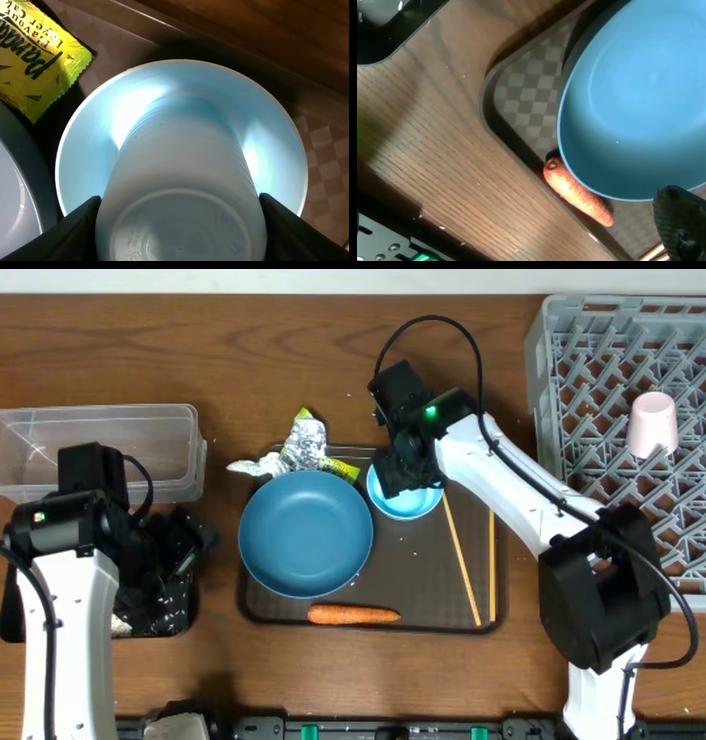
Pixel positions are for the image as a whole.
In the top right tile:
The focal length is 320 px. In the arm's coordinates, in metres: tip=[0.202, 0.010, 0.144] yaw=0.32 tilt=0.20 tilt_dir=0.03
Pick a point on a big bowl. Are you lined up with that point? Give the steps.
Big bowl: at (676, 83)
Where the gripper would land: (461, 34)
Error right in the picture ≈ 0.187 m
Error up in the picture ≈ -0.053 m
Picture right, in the arm's axes = (cos(yaw), sin(yaw)) = (cos(0.32), sin(0.32)) = (0.949, 0.315)
Picture up, in the arm's axes = (-sin(yaw), cos(yaw)) = (-0.315, 0.949)
Move = error right × picture right + error up × picture up = 0.187 × (0.949, 0.315) + (-0.053) × (-0.315, 0.949) = (0.194, 0.009) m
Target = tip + move = (0.202, 0.010) + (0.194, 0.009) = (0.396, 0.019) m
Distance to move = √(0.194² + 0.009²) = 0.194 m
Lined up (within 0.02 m)? 0.194 ≥ 0.02, so no
